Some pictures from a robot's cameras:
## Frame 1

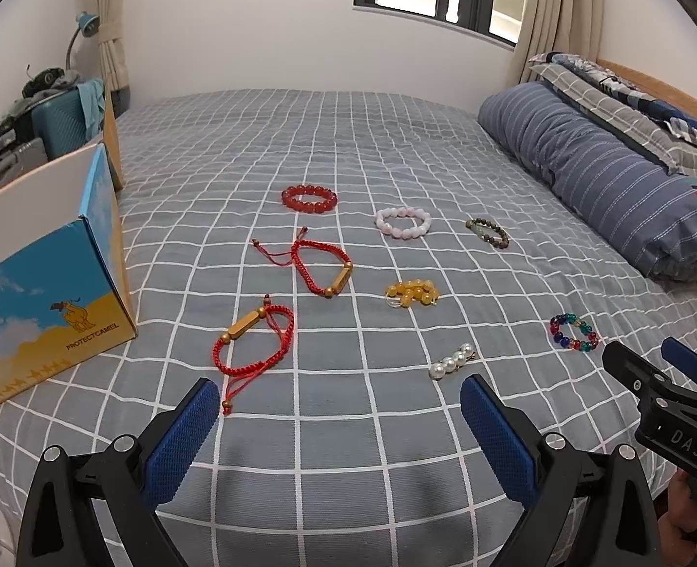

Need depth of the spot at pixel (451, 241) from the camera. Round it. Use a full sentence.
The camera sees the spot at pixel (451, 241) at a depth of 0.35 m.
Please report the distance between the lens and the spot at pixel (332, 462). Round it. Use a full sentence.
The estimated depth of the spot at pixel (332, 462) from the camera is 0.15 m.
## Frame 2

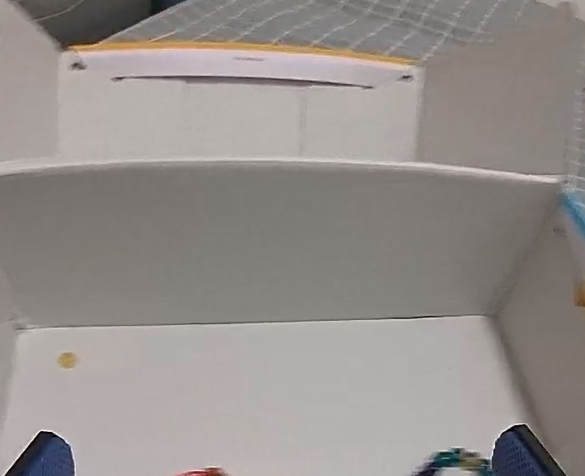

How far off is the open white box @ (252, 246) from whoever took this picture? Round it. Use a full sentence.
The open white box @ (252, 246) lies at roughly 0.28 m from the camera.
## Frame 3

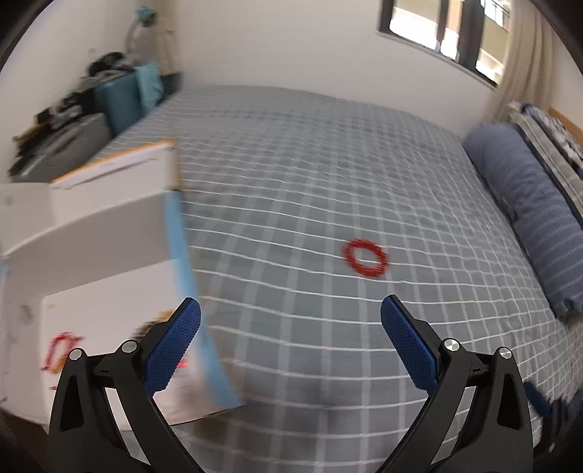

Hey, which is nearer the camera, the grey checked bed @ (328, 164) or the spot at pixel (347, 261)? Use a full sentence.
Out of the grey checked bed @ (328, 164) and the spot at pixel (347, 261), closest to the camera is the spot at pixel (347, 261).
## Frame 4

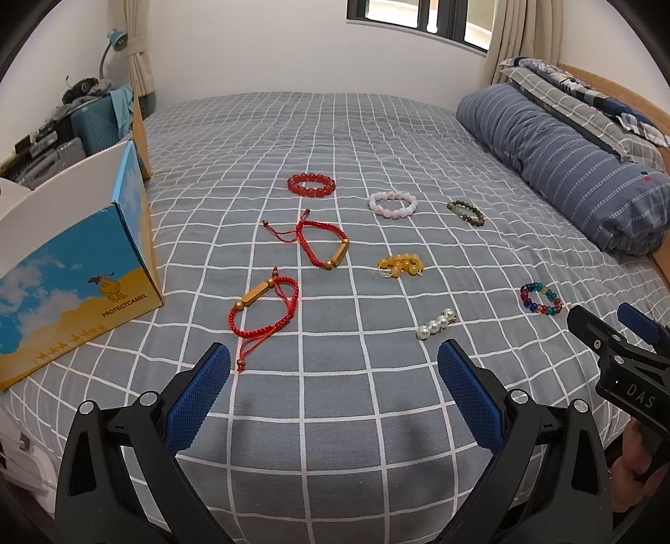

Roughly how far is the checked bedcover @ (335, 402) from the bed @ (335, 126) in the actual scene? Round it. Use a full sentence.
The actual distance between the checked bedcover @ (335, 402) and the bed @ (335, 126) is close to 0.78 m.
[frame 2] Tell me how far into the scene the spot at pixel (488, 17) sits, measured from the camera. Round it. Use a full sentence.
The spot at pixel (488, 17) has a depth from the camera of 0.90 m.
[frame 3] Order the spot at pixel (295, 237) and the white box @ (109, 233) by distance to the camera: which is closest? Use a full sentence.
The spot at pixel (295, 237) and the white box @ (109, 233) differ in depth, and the closer of them is the white box @ (109, 233).
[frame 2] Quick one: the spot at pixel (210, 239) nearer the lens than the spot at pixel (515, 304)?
yep
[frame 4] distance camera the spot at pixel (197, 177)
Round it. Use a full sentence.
The distance between the lens and the spot at pixel (197, 177) is 0.41 m.
